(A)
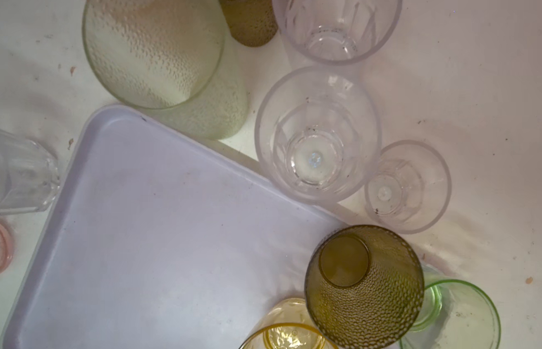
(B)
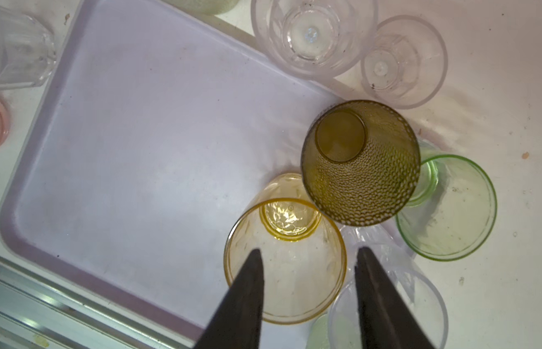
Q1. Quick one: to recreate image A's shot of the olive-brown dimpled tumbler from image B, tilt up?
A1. yes

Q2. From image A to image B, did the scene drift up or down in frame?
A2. up

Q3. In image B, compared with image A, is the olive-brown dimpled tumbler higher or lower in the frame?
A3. higher

